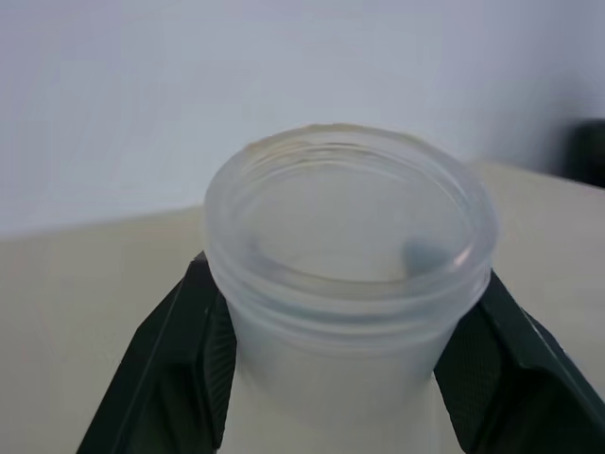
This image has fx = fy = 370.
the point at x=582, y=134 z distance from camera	911 mm
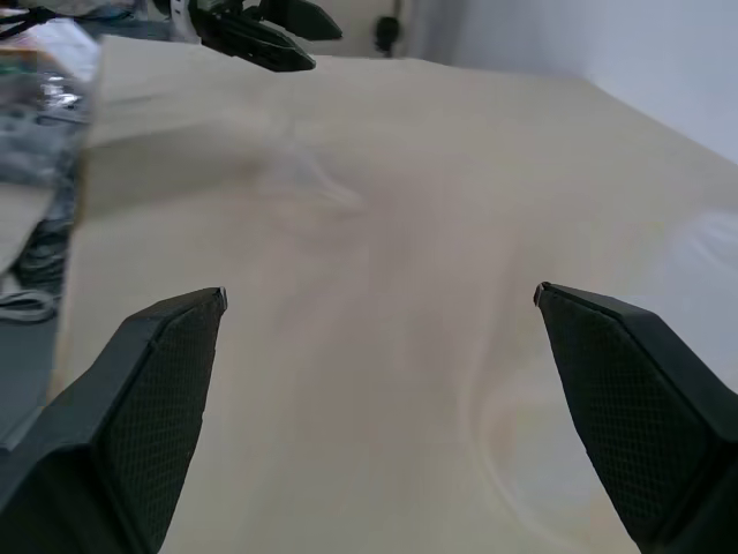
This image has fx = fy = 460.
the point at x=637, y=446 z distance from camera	68 mm
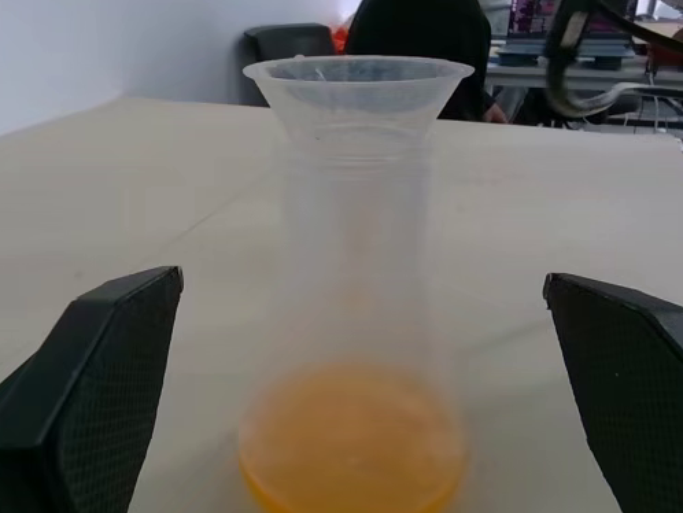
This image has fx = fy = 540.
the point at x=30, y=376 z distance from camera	61 mm
